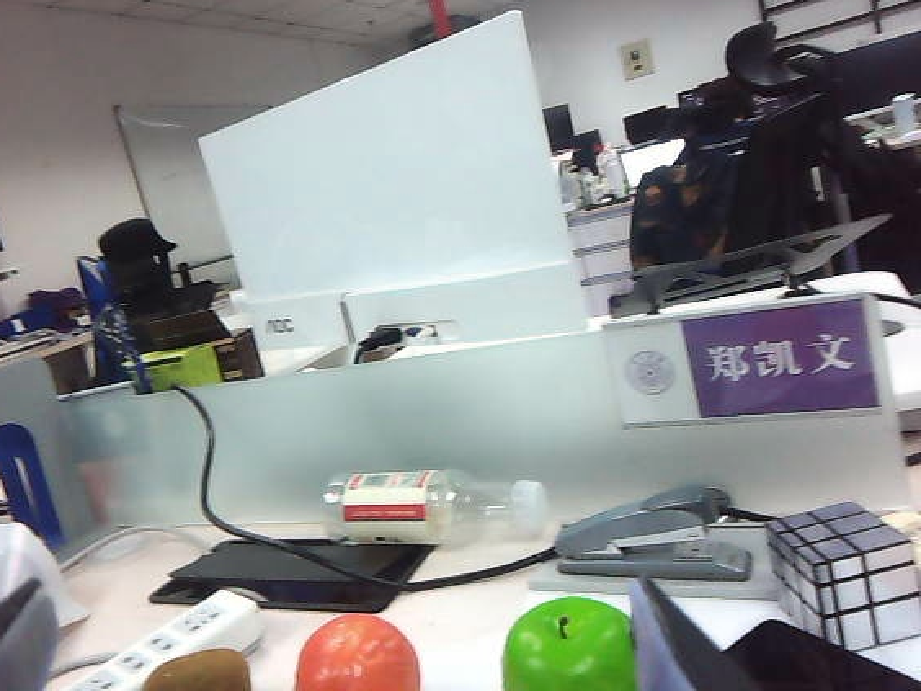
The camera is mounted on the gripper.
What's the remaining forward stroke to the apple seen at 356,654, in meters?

0.190 m

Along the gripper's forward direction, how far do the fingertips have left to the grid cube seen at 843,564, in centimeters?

21.5 cm

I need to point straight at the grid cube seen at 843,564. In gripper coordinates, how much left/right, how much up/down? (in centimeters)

24.4 cm right; 25.8 cm down

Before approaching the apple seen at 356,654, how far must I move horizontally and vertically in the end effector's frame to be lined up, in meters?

0.024 m left; 0.309 m down

